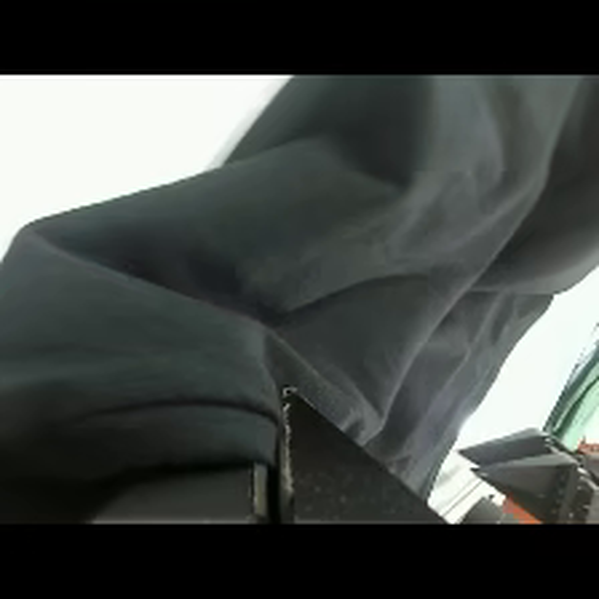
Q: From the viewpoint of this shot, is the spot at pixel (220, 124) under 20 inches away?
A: Yes
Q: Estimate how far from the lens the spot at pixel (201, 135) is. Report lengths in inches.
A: 7.9 inches
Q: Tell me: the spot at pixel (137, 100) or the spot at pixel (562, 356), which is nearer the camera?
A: The spot at pixel (137, 100)
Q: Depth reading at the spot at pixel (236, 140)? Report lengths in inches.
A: 8.3 inches
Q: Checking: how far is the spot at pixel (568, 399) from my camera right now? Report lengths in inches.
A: 31.6 inches
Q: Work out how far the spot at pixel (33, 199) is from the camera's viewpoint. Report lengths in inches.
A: 6.6 inches
